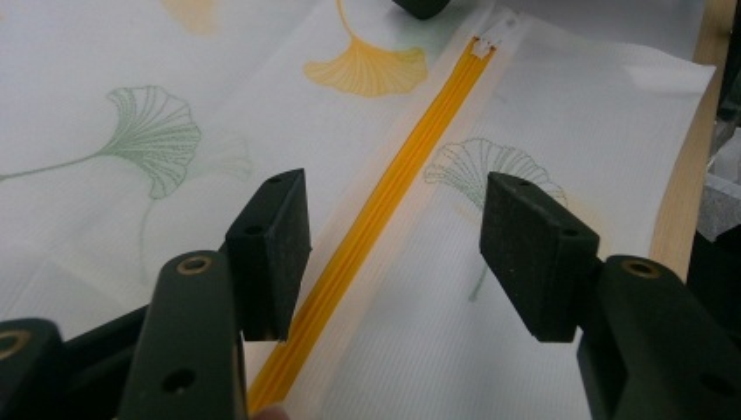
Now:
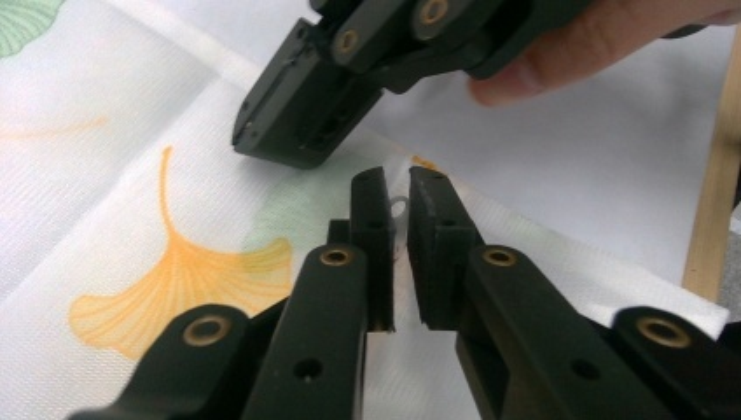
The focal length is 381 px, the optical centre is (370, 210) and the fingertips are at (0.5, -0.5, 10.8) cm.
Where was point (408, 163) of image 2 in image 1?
[492, 12]
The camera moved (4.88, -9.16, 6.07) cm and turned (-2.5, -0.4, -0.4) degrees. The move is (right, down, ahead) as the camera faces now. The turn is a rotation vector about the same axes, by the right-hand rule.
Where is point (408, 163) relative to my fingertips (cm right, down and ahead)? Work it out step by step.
Match in image 1: (492, 12)
Lens distortion: small
Corrected for the turn = (492, 12) rotated by (2.5, 0.4, 0.4) degrees = (499, -9)
Parallax in y = -9 - 163 = -172 px
Pixels from centre = -9 - 210 = -219 px
Depth = (focal length * move down - pixels from centre * move ahead) / parallax = (381 * (-9.16) - (-219) * 6.07) / (-172) = (-3489.96 - (-1329.33)) / (-172) = -2160.63 / (-172) = 12.6 cm
Right of the camera = (x - centre x) * depth / focal length = (408 - 370) * 12.6 / 381 = 1.3 cm
Down from the camera = (y - centre y) * depth / focal length = (163 - 210) * 12.6 / 381 = -1.6 cm
From the fingertips = (right, down, depth) - fingertips = (1.3, -1.6, 12.6) - (0.5, -0.5, 10.8) = (0.8, -1.1, 1.8) cm
If I closed now, would that point be between the fingertips? no
